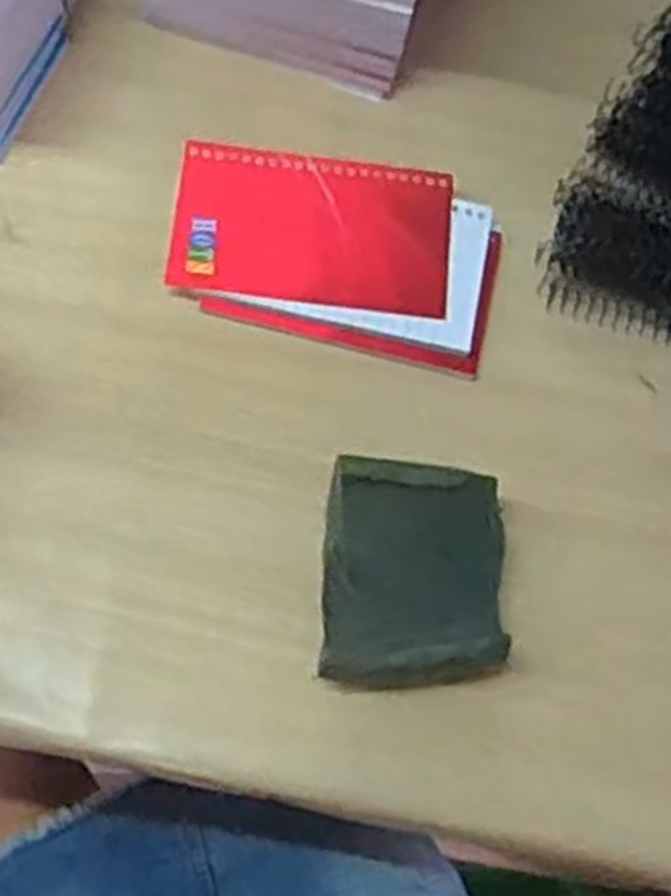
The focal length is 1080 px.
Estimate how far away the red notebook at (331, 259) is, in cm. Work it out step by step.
Edges: (172, 218), (493, 282)
Real size ≈ 15.8 cm
Apparent size = √((493 - 172)² + (282 - 218)²) = 327 px
Distance = focal length · real size / apparent size = 1080 · 15.8 / 327 = 52.2 cm
